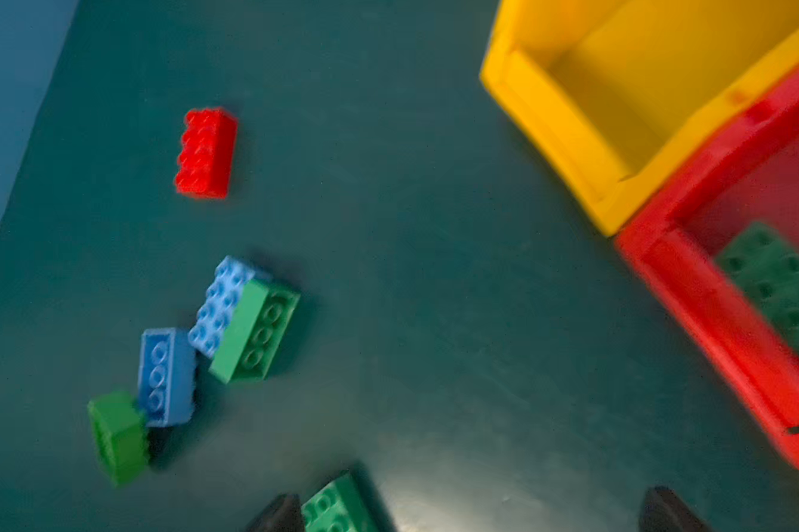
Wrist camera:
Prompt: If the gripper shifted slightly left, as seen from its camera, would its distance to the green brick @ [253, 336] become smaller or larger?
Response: smaller

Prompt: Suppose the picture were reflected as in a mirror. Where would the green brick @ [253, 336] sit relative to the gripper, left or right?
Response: right

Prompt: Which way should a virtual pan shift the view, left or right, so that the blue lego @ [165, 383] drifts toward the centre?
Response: left

